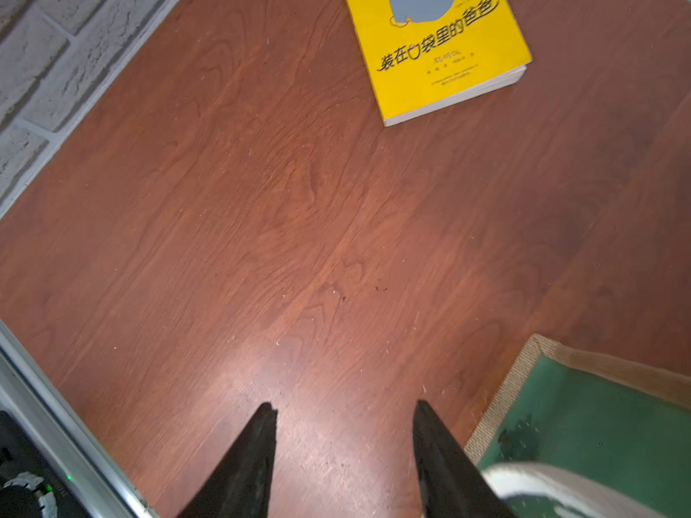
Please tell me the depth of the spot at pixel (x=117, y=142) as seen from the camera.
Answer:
About 33.1 cm
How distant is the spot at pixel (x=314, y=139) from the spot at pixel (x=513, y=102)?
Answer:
About 20.2 cm
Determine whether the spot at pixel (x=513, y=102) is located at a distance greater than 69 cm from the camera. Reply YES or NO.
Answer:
NO
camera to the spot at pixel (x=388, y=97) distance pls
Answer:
About 28.9 cm
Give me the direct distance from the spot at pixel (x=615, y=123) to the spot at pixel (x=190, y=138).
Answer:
About 43.1 cm
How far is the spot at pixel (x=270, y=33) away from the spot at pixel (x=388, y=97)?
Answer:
About 15.4 cm
